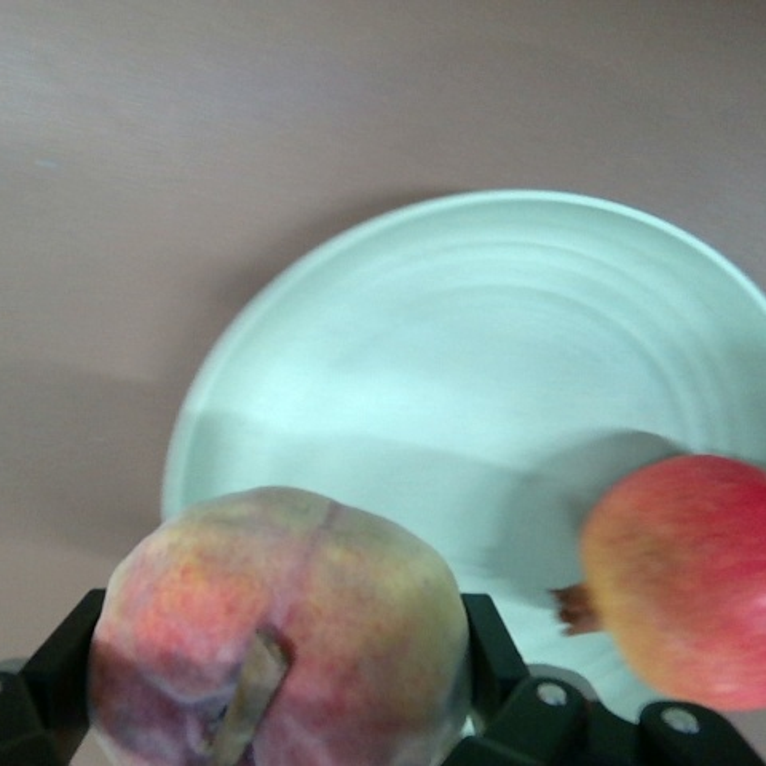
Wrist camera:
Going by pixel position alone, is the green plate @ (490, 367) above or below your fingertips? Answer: In the photo, the green plate @ (490, 367) is above the fingertips.
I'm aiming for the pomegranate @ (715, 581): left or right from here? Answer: Right, as far as I can tell.
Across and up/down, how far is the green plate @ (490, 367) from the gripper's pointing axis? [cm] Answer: Shift 6.7 centimeters to the right and 5.9 centimeters up.
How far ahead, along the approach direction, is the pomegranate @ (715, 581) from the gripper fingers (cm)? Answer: Approx. 0.9 centimeters.
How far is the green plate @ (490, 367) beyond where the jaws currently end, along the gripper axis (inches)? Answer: That'd be 2.5 inches.
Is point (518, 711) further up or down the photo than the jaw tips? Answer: In the photo, point (518, 711) appears further down.
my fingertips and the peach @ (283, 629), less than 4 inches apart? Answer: yes
